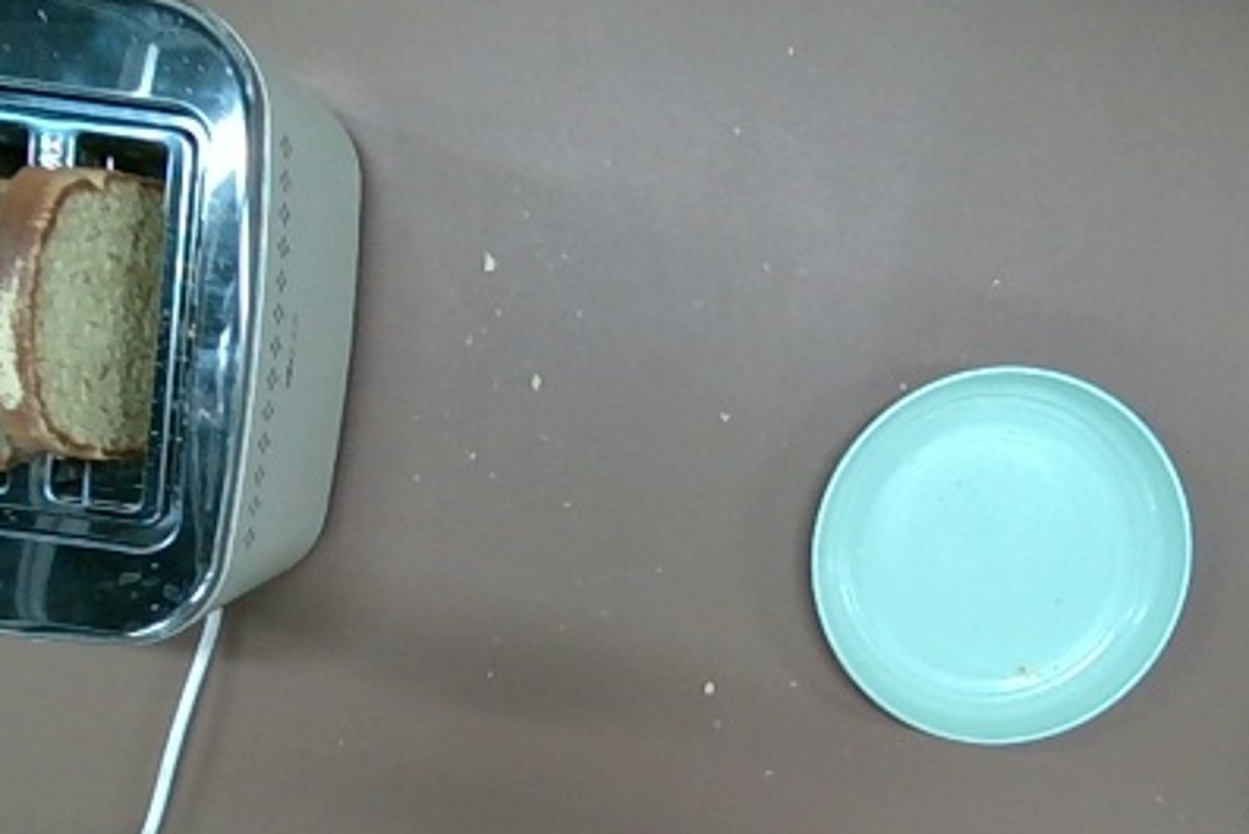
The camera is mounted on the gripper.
Q1. Hey, quick one: which is bigger in the real world, the bread slice at x=80, y=237 or the mint-green plate at x=1002, y=552?
1) the bread slice
2) the mint-green plate
A1. 2

Q2. To get to the mint-green plate at x=1002, y=552, which way along the depth axis does the bread slice at x=80, y=237 move, closer to the camera or farther from it?
1) closer
2) farther
A2. 2

Q3. When the bread slice at x=80, y=237 is moved to the mint-green plate at x=1002, y=552, does it go right or left in the photo?
1) left
2) right
A3. 2

Q4. To bring the mint-green plate at x=1002, y=552 over to the bread slice at x=80, y=237, does the robot need to move it down or up in the image?
1) up
2) down
A4. 1

